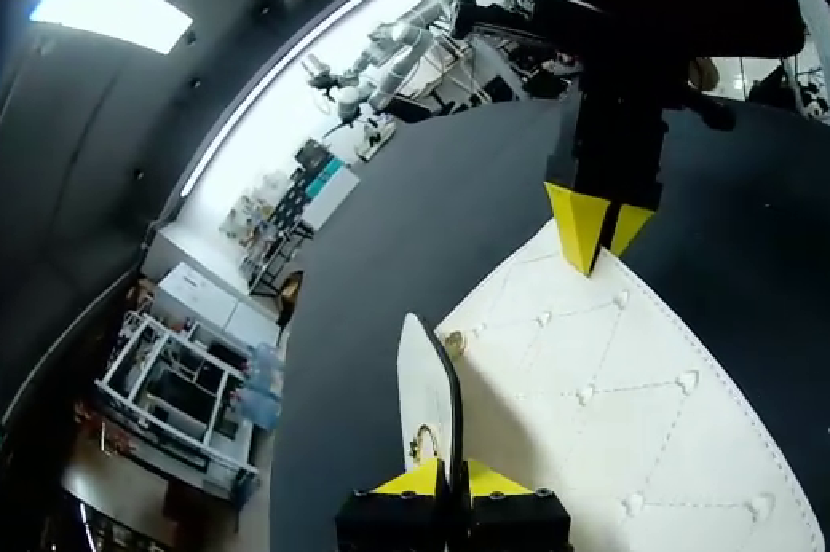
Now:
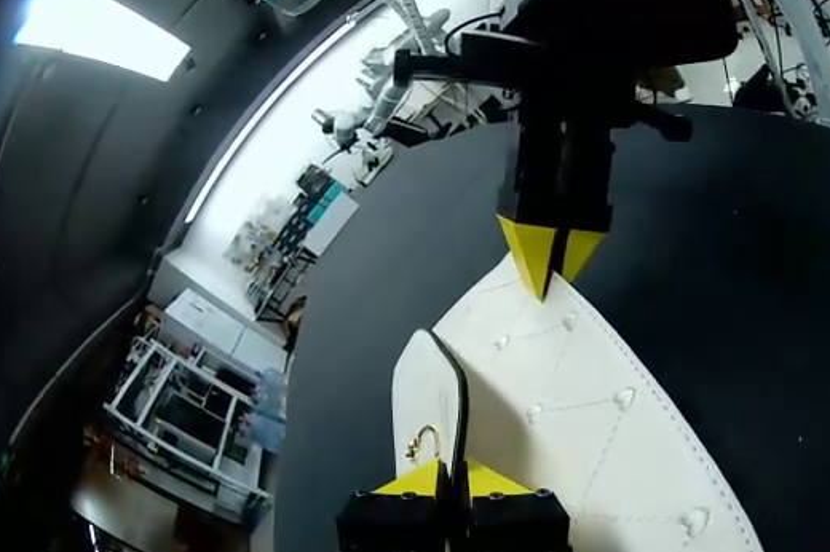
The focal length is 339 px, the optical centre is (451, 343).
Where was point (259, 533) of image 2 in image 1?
[248, 510]
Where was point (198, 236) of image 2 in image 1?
[193, 210]
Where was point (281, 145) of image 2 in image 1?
[280, 120]
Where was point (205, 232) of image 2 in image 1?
[200, 205]
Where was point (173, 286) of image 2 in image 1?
[167, 260]
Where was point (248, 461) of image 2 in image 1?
[238, 437]
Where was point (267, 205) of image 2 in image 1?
[264, 179]
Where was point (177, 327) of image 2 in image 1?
[170, 301]
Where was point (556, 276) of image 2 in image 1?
[604, 252]
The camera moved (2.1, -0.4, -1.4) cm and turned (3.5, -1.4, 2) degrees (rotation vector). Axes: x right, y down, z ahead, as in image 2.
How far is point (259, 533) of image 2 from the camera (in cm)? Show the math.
Match in image 1: (248, 510)
Lens distortion: too large to triangulate
Depth ~ 247.1 cm
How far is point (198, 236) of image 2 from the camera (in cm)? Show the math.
Match in image 1: (193, 210)
Lens distortion: too large to triangulate
Depth ~ 443.6 cm
